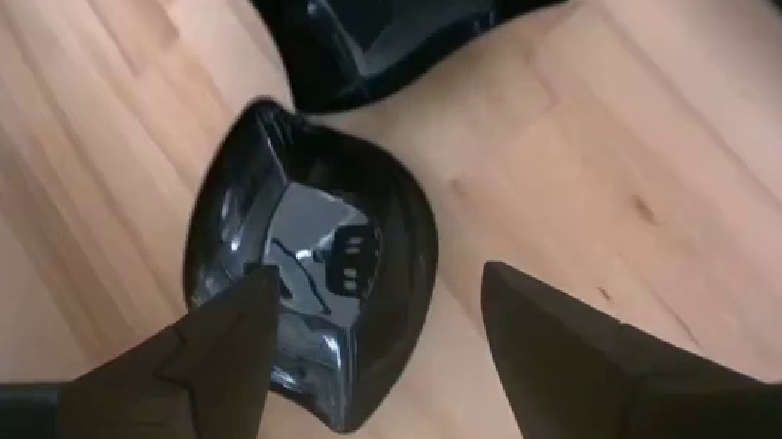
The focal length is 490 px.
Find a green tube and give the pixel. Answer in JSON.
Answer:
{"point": null}
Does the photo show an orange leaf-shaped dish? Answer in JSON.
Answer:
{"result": false}
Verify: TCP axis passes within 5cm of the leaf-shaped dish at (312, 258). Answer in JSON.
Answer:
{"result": true}
